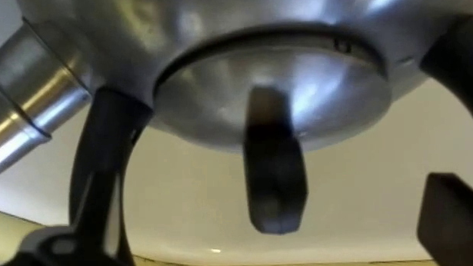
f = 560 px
(1) To have a horizontal scan of the image reach the black knob only after the round silver lid, should it begin at the left or right edge?
Solution: left
(2) If I poke the left side of the black knob, as seen in the image, does it move closer to the round silver lid?
Solution: no
